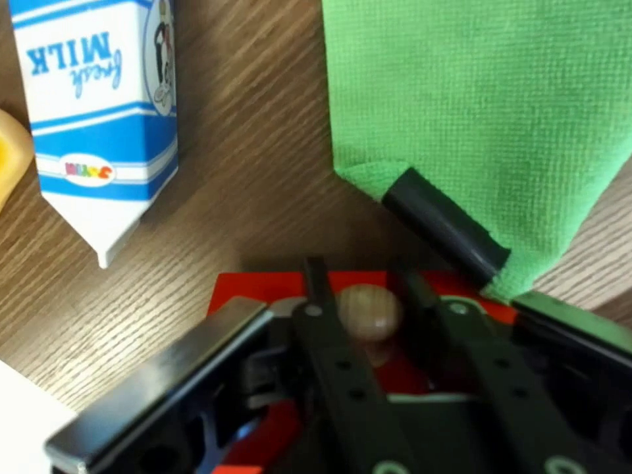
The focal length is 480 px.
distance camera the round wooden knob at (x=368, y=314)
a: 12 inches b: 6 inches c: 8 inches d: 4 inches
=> b: 6 inches
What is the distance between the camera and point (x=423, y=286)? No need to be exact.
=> 6 inches.
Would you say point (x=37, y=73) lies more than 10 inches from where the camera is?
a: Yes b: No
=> b: No
